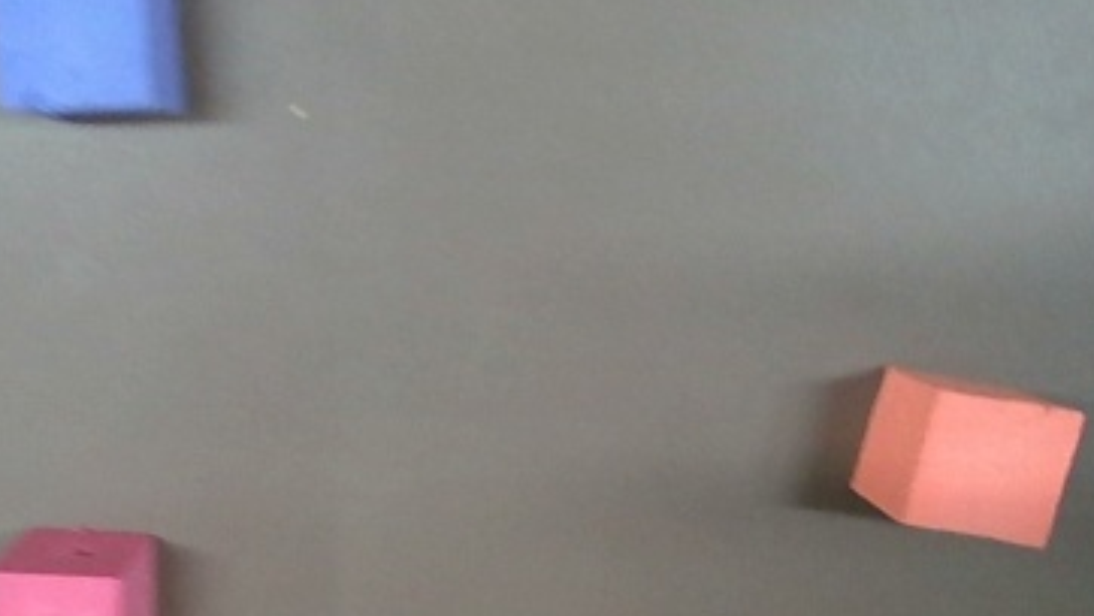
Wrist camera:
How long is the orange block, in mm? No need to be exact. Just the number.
86
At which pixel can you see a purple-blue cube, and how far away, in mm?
column 80, row 22, 444 mm
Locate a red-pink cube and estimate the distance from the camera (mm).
column 71, row 611, 501 mm
